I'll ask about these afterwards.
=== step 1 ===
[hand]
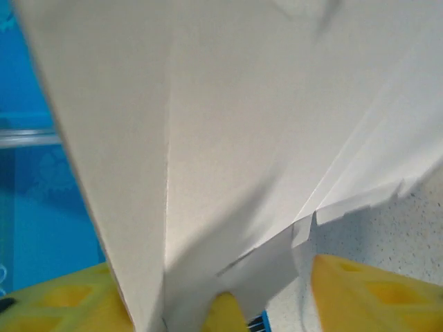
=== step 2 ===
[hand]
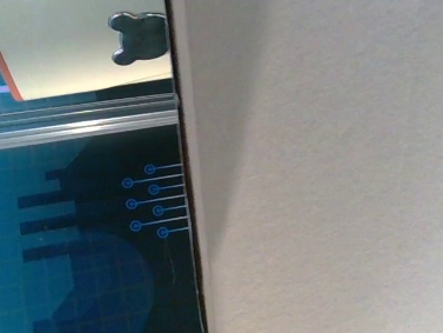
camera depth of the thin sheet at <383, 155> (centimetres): 9.4
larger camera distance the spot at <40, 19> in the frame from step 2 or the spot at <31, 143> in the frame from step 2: spot at <31, 143> in the frame from step 2
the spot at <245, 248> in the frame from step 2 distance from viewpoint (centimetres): 9.4
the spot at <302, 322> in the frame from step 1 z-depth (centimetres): 57.0
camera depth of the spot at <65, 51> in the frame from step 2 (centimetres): 26.5
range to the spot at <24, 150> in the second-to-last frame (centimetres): 77.3
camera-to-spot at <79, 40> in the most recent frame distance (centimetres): 26.0
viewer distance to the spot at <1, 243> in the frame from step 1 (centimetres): 67.1
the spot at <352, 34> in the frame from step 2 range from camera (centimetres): 8.4
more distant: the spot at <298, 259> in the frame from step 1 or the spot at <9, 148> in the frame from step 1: spot at <9, 148> in the frame from step 1
